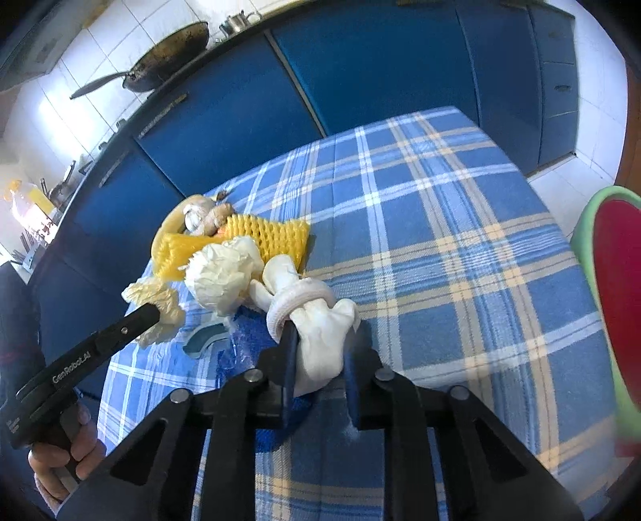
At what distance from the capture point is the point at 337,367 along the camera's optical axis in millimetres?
112

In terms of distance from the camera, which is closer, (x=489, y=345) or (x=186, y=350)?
(x=489, y=345)

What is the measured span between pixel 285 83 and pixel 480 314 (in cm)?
53.5

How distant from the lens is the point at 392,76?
1.400 feet

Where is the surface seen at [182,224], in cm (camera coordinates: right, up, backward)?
(-23.0, 6.8, -36.6)

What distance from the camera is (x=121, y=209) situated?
1.688 ft

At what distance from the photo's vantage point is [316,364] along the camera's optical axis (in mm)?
106

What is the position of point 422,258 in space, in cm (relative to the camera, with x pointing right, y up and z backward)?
(7.0, 0.4, -15.7)

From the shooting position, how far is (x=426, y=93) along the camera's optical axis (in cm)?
46.3

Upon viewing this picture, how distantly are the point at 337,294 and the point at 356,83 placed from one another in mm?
504

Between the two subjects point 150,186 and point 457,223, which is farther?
point 150,186

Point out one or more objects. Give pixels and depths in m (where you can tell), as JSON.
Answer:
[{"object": "white ring", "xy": [301, 301]}, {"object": "tissue", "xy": [160, 299], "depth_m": 0.181}, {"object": "white crumpled wad", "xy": [321, 337], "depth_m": 0.111}]

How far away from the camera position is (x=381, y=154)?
248 mm

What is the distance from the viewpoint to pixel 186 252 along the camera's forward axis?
0.164 m

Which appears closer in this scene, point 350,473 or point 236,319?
point 350,473

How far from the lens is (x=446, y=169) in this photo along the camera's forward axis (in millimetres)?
194

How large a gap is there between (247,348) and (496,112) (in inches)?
34.22

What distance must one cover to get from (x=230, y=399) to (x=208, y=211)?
30.6 centimetres
